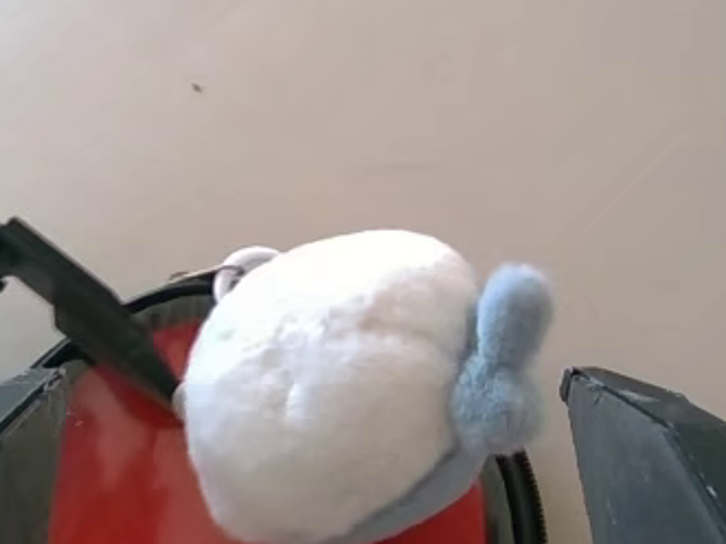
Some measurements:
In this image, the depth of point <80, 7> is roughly 410 millimetres.
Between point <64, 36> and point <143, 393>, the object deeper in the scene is point <64, 36>.
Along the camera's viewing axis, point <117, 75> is 378 millimetres out.
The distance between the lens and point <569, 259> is 297 millimetres.
